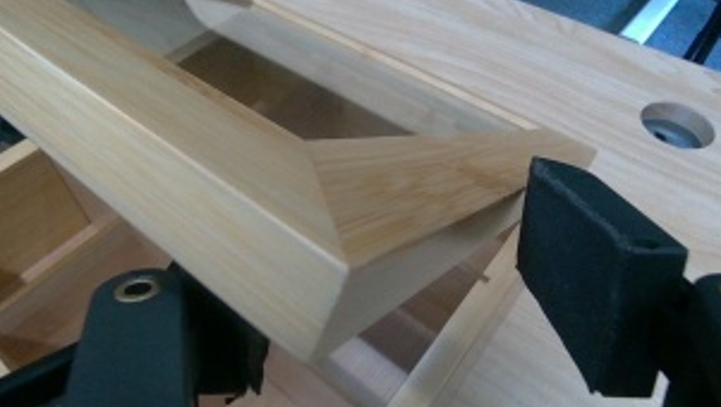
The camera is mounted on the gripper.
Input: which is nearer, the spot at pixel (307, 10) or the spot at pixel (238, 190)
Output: The spot at pixel (238, 190).
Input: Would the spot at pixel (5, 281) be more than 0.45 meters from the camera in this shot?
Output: No.
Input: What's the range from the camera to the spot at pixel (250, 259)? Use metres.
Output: About 0.065 meters.
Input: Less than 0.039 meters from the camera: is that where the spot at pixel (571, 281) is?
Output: No.
